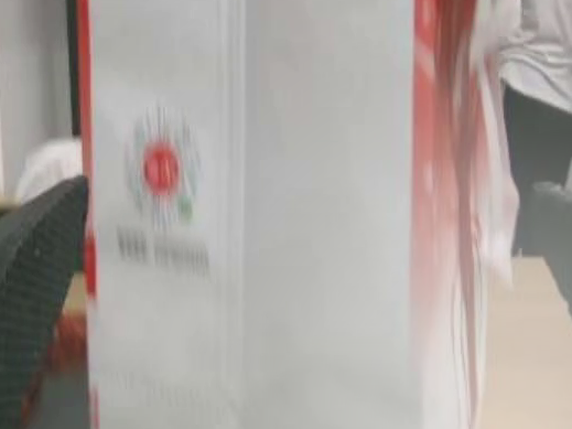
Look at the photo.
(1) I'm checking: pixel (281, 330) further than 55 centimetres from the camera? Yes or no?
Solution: no
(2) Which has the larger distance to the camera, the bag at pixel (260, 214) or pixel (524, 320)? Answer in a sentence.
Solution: Of the bag at pixel (260, 214) and pixel (524, 320), the one sitting further away is pixel (524, 320).
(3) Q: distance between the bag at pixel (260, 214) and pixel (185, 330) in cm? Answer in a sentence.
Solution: A string stretched from the bag at pixel (260, 214) to pixel (185, 330) would measure 6.7 centimetres.
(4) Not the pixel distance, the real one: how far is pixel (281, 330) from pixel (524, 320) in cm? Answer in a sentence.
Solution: The straight-line distance between pixel (281, 330) and pixel (524, 320) is 51.5 centimetres.
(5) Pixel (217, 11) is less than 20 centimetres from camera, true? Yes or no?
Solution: no
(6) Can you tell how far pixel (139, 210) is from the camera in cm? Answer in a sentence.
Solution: The range from the camera to pixel (139, 210) is 28.0 centimetres.
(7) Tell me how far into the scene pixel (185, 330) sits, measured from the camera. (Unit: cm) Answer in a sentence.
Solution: The image puts pixel (185, 330) at a depth of 28.0 centimetres.
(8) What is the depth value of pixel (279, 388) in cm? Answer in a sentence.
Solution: Relative to the camera, pixel (279, 388) sits at a depth of 26.0 centimetres.
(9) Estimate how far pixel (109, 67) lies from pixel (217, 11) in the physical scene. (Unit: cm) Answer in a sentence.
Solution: The distance separating pixel (217, 11) and pixel (109, 67) is roughly 6.7 centimetres.
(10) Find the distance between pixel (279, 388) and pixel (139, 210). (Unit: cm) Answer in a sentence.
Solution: distance from pixel (279, 388) to pixel (139, 210) is roughly 10.0 centimetres
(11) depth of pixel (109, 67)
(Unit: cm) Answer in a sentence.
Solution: From where the picture was taken, pixel (109, 67) is about 27.2 centimetres away.
